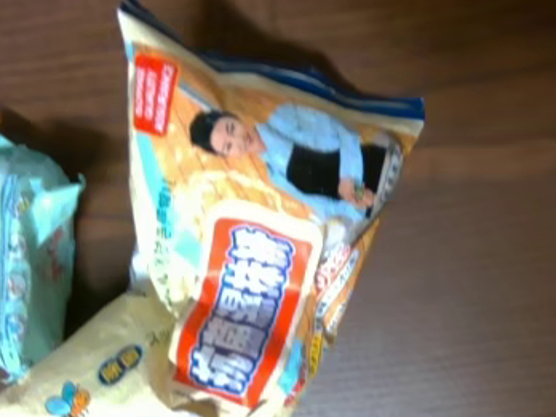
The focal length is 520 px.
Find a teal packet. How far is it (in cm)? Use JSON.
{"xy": [23, 194], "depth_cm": 21.8}
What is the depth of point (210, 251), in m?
0.211
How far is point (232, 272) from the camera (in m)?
0.214
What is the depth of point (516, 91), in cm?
24.0
